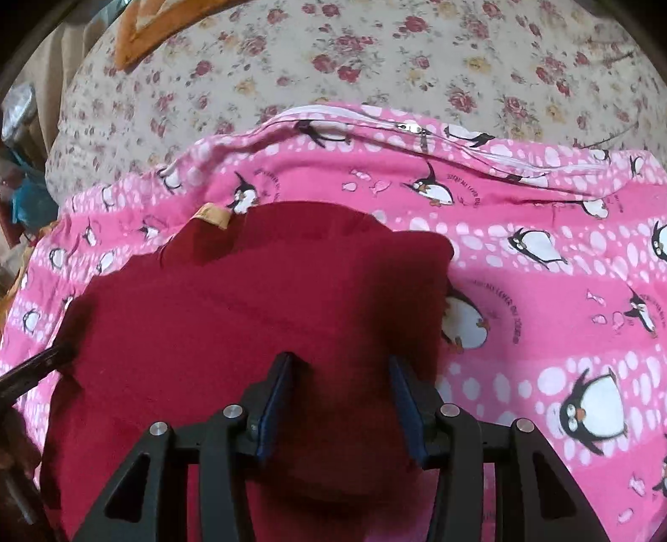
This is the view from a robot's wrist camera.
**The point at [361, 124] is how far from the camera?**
~200 mm

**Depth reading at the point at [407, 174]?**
~218 mm

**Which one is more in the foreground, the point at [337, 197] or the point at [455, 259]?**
The point at [455, 259]

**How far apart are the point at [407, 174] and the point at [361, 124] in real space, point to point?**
~61 mm

